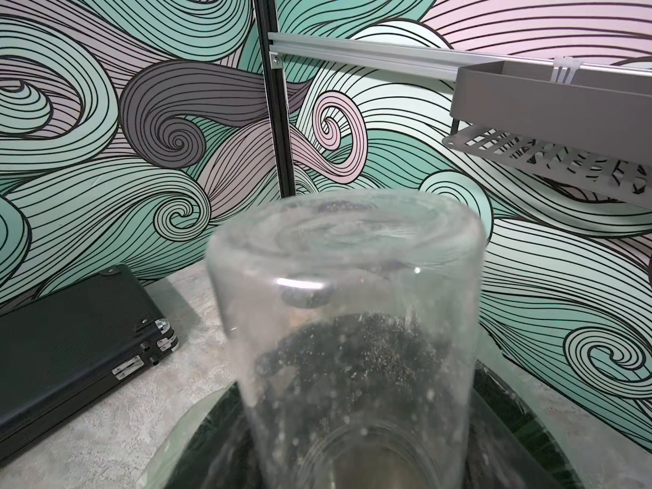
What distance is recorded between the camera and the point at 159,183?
22.29 inches

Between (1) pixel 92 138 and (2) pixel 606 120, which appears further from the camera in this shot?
(1) pixel 92 138

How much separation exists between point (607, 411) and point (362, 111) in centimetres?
58.1

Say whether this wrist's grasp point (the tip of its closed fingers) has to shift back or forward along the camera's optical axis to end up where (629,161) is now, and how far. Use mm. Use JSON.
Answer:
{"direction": "forward", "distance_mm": 59}

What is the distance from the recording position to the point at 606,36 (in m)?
0.234

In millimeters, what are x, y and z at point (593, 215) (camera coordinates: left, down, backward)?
(-326, -33, -297)

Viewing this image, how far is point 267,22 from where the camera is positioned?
0.550 metres

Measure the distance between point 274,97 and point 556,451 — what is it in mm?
680

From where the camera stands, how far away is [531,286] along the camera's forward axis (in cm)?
38.2

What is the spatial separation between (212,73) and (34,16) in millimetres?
219

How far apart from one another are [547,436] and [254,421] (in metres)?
0.074

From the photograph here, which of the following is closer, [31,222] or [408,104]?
[408,104]

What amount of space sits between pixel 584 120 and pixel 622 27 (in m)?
0.165

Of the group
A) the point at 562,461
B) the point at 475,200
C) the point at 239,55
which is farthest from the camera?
the point at 239,55

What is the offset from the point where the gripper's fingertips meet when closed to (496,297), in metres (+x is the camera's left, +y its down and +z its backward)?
(-0.274, 0.032, -0.335)

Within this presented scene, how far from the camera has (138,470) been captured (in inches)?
13.92

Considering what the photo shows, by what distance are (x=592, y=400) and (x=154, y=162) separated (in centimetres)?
81.1

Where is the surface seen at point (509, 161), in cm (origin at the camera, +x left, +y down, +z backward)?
(-15.7, -6.6, -21.6)

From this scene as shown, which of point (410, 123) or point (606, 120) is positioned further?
point (410, 123)

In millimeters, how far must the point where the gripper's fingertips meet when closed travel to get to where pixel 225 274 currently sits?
61

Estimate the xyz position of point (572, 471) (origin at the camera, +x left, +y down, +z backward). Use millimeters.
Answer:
(-54, 47, -55)

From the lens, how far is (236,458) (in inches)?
2.53

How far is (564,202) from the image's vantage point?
0.315m

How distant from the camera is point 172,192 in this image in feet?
1.923

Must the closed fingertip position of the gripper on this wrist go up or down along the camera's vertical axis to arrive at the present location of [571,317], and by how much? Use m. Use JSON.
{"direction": "down", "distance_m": 0.047}

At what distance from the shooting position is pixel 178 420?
1.279ft

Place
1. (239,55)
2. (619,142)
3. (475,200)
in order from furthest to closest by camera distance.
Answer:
(239,55) → (475,200) → (619,142)
